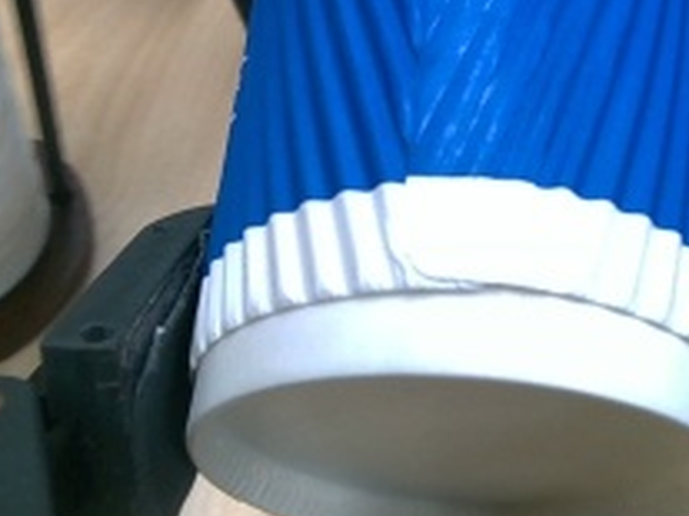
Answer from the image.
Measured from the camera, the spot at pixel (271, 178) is 7 centimeters away.
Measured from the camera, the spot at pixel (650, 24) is 7 centimeters away.
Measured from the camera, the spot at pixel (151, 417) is 7 centimeters away.
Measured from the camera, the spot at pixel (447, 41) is 6 centimeters away.
